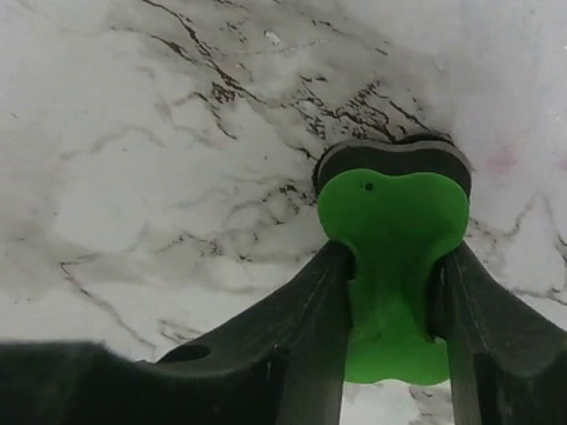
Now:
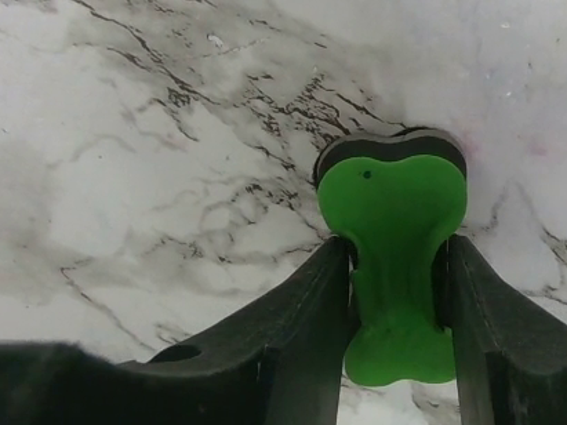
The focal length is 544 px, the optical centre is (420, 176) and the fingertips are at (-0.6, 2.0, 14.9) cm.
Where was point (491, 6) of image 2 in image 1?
[554, 29]
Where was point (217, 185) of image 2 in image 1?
[249, 184]
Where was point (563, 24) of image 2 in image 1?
out of view
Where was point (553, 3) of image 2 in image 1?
out of view
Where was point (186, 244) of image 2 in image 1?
[206, 242]
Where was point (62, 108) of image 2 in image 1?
[88, 95]
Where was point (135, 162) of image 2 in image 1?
[164, 156]
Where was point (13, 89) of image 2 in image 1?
[32, 70]
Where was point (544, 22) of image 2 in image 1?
out of view
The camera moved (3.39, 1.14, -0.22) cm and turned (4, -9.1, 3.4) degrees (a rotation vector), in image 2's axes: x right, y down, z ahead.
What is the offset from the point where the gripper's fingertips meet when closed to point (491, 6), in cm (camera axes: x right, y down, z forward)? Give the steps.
Match in image 1: (554, 29)
Lens distortion: small
Corrected for the turn = (554, 29) rotated by (-4, 9.1, -3.4) degrees = (639, 52)
Disparity in x = 639 - 491 = 148 px
Pixels from centre = 639 - 420 = 219 px
Depth = (focal length * move right - pixels from centre * move ahead) / disparity = (544 * 3.39 - 219 * (-0.22)) / 148 = (1844.16 - (-48.18)) / 148 = 1892.34 / 148 = 12.8 cm
Right of the camera = (x - centre x) * depth / focal length = (491 - 420) * 12.8 / 544 = 1.7 cm
Down from the camera = (y - centre y) * depth / focal length = (6 - 176) * 12.8 / 544 = -4.0 cm
From the fingertips = (right, down, depth) - fingertips = (1.7, -4.0, 12.8) - (-0.6, 2.0, 14.9) = (2.3, -6.0, -2.1) cm
Would the fingertips close on that exact spot? no
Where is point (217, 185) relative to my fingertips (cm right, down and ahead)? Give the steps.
Match in image 1: (249, 184)
Lens distortion: small
Corrected for the turn = (249, 184) rotated by (-4, 9.1, -3.4) degrees = (342, 228)
Disparity in x = 342 - 217 = 125 px
Pixels from centre = 342 - 420 = -78 px
Depth = (focal length * move right - pixels from centre * move ahead) / disparity = (544 * 3.39 - (-78) * (-0.22)) / 125 = (1844.16 - 17.16) / 125 = 1827 / 125 = 14.6 cm
Right of the camera = (x - centre x) * depth / focal length = (217 - 420) * 14.6 / 544 = -5.4 cm
Down from the camera = (y - centre y) * depth / focal length = (185 - 176) * 14.6 / 544 = 0.2 cm
From the fingertips = (right, down, depth) - fingertips = (-5.4, 0.2, 14.6) - (-0.6, 2.0, 14.9) = (-4.8, -1.8, -0.3) cm
Would the fingertips close on that exact spot? maybe
